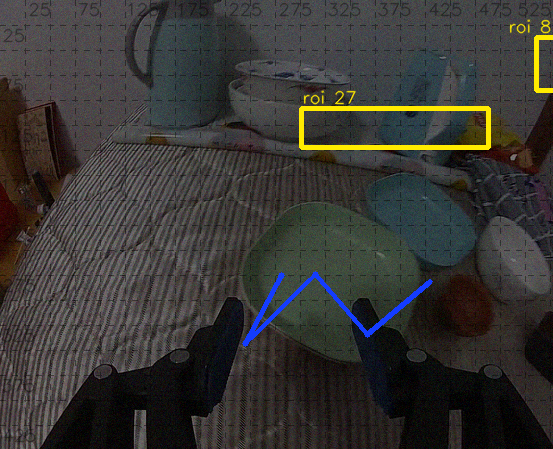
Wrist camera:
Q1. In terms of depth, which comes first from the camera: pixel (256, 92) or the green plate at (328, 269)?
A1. The green plate at (328, 269) is closer.

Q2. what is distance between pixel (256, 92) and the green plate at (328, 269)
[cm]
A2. Straight line: 26.0 cm.

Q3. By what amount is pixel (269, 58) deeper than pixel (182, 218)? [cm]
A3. 15.8 cm farther.

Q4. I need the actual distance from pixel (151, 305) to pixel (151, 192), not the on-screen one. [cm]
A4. roughly 14.7 cm

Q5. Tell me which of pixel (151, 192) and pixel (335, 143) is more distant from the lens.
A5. Pixel (335, 143) is further.

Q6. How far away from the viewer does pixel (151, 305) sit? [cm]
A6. The camera is 20.9 cm from pixel (151, 305).

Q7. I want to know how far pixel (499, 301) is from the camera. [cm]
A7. It's 24.0 cm away.

